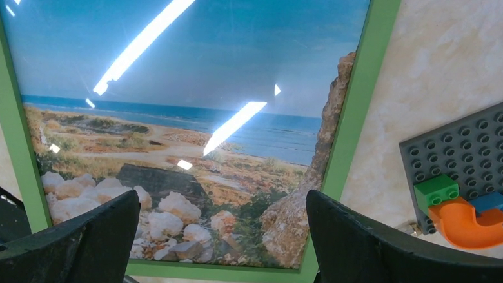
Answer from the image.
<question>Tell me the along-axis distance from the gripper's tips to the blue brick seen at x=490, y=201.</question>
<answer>About 7.1 cm along the axis.</answer>
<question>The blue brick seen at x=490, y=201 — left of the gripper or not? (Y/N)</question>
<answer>N</answer>
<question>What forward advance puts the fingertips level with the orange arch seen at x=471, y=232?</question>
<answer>3.9 cm.</answer>
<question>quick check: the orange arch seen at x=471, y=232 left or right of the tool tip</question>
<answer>Going by the photo, right.</answer>
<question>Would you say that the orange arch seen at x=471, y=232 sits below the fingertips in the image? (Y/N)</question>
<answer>Y.</answer>
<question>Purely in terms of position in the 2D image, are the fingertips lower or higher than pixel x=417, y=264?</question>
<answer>In the 2D image, the fingertips appear higher than pixel x=417, y=264.</answer>
